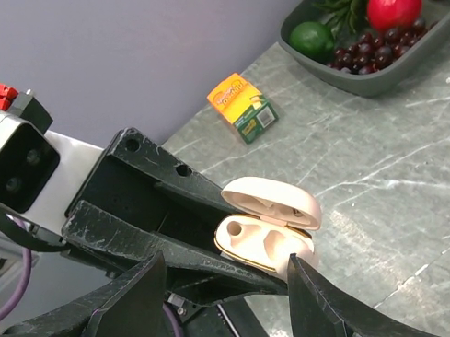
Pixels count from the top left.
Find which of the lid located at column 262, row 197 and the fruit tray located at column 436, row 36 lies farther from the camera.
The fruit tray is the more distant one.
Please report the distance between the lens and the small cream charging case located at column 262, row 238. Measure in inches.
7.0 inches.
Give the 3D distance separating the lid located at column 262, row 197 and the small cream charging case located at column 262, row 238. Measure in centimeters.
That's roughly 2.2 centimeters.
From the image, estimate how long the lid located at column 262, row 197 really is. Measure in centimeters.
4.9 centimeters end to end.
